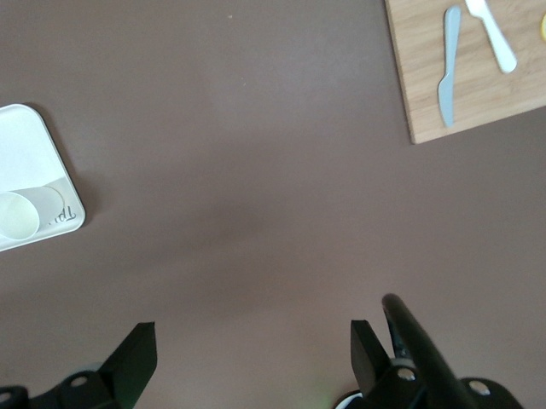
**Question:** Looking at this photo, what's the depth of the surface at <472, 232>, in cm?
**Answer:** 59.5 centimetres

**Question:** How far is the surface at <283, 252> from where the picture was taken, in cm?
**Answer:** 60.1 centimetres

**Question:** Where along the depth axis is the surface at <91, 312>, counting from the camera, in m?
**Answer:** 0.627 metres

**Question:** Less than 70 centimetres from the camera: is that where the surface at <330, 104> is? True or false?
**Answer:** true

